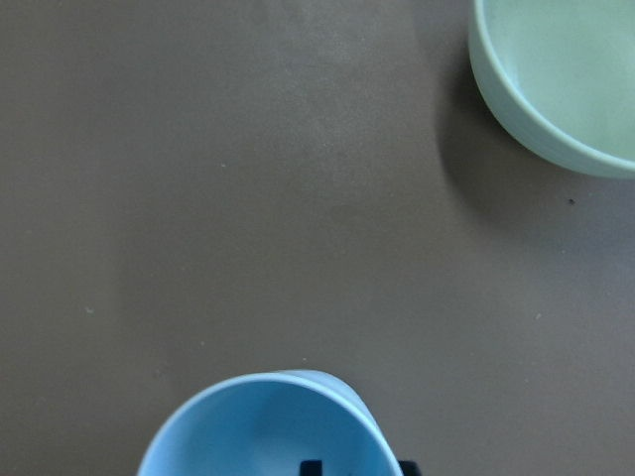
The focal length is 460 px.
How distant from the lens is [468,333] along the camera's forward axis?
0.214 m

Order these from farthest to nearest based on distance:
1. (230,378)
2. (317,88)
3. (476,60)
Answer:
(317,88) → (230,378) → (476,60)

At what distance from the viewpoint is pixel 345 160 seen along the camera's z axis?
0.226 m

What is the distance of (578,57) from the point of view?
0.743 ft

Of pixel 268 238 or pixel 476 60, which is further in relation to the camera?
pixel 268 238

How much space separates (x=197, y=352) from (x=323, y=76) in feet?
0.486

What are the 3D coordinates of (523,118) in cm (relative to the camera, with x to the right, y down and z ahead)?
(7.8, -4.5, 17.4)

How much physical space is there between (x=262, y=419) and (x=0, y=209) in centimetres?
16.1

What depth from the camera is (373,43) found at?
0.771 feet

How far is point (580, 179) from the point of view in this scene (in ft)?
0.738

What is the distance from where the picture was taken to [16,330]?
8.38 inches

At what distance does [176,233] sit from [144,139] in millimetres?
50

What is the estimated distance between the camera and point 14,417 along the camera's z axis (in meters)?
0.207

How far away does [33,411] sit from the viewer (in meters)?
0.207

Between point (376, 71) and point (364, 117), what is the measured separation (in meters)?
0.025

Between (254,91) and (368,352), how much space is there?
5.49 inches

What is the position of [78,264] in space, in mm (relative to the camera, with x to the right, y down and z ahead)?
(-114, 13, 217)

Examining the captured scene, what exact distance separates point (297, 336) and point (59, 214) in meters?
0.129

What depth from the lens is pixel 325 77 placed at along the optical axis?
0.232m

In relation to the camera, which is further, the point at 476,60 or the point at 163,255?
the point at 163,255

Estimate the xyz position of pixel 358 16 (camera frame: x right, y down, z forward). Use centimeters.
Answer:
(2.1, -11.4, 23.7)

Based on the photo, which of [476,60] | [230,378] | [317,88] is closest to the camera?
[476,60]
